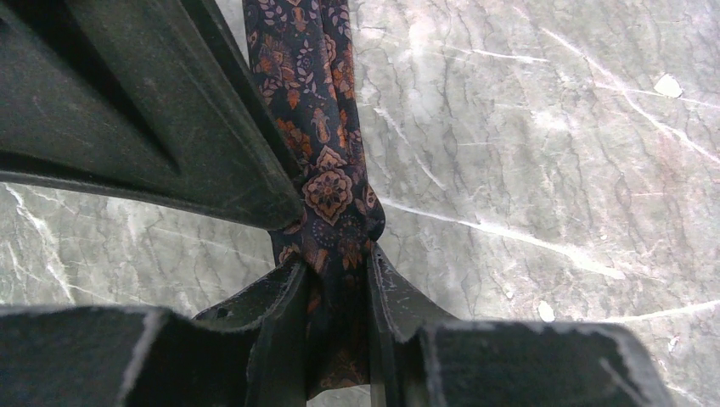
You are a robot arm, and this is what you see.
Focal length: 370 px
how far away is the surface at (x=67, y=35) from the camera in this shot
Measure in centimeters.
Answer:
7.3
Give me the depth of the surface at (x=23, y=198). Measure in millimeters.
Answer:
175
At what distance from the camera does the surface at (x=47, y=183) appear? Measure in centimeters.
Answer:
8.7
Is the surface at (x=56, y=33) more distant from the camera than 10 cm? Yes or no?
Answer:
No
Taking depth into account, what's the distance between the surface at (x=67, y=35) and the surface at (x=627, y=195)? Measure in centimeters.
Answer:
18.5
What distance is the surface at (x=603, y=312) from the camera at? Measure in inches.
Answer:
5.6
